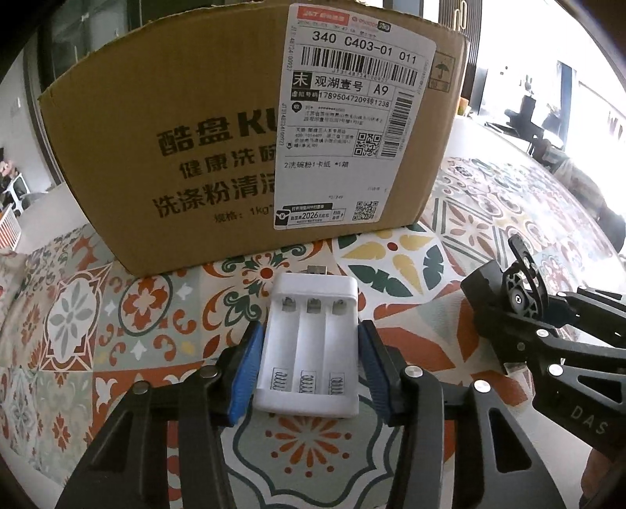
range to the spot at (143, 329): 12.6 centimeters
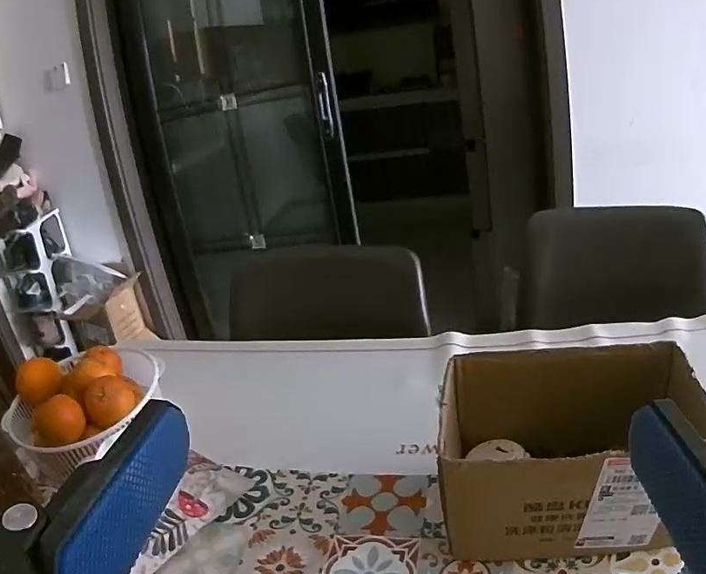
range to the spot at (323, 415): 72.2 centimeters
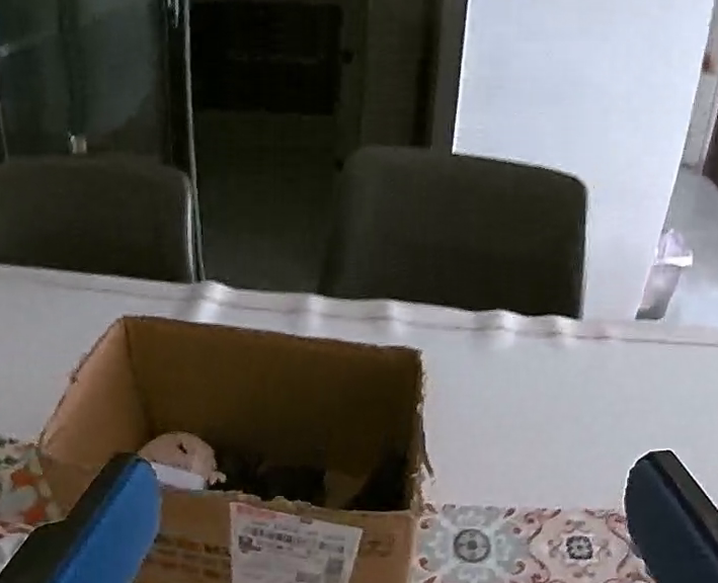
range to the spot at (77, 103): 166.6 centimeters
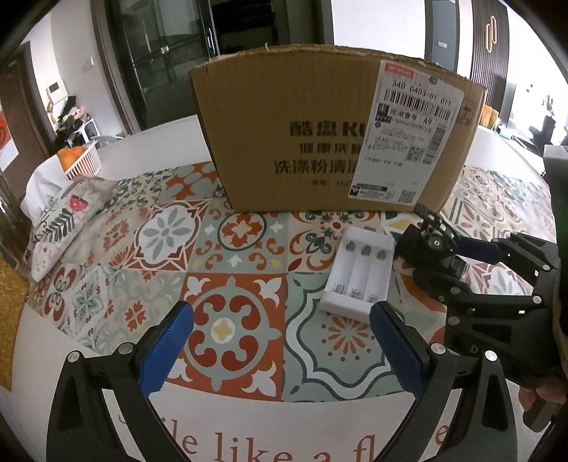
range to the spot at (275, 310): 15.9 centimeters
